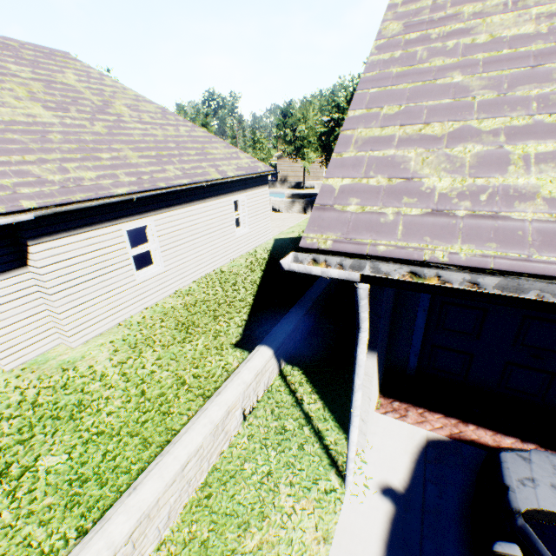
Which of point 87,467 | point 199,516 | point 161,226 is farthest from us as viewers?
point 161,226

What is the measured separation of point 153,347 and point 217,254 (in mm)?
5261

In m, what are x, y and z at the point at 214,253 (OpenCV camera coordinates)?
(-2.55, -0.99, 11.09)

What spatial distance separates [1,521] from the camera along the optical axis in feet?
11.9

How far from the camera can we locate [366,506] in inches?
142

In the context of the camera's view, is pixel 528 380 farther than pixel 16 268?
No

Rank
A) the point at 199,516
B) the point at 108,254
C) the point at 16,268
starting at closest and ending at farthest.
the point at 199,516, the point at 16,268, the point at 108,254

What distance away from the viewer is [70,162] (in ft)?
22.5

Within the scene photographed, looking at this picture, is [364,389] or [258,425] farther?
[258,425]

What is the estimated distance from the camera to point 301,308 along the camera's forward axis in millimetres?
6633

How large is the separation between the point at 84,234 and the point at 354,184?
6.81 m

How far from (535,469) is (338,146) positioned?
410cm

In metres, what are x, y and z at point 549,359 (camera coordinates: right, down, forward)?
(4.33, 1.29, 4.43)

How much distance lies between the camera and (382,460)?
413 centimetres

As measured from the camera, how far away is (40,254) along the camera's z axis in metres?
6.04

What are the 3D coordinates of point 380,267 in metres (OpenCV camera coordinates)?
(0.86, -0.09, 2.34)

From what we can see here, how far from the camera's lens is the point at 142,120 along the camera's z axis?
9.95 meters

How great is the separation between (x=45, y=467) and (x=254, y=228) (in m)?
10.8

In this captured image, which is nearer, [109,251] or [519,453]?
[519,453]

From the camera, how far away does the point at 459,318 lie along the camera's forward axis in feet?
15.9

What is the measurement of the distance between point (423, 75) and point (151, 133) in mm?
9407

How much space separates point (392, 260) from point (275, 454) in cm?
360

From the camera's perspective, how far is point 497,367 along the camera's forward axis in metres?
4.85
